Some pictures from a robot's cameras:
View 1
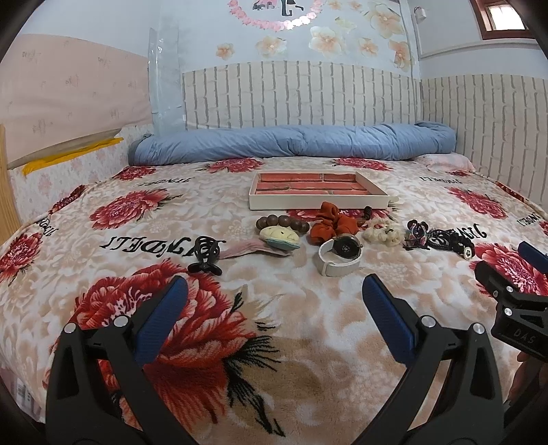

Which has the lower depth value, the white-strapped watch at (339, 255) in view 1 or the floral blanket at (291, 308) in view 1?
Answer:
the floral blanket
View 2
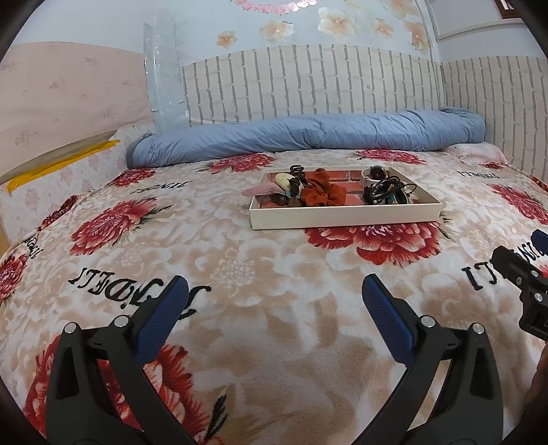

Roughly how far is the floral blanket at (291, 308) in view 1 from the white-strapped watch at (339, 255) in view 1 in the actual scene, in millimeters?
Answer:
132 mm
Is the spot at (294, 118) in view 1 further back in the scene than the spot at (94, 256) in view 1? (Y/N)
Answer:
Y
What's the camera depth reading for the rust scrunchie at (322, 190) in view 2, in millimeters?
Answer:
362 mm
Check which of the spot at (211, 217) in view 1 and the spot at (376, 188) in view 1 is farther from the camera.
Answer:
the spot at (376, 188) in view 1
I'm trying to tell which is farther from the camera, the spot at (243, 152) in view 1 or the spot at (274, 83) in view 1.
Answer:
the spot at (274, 83) in view 1
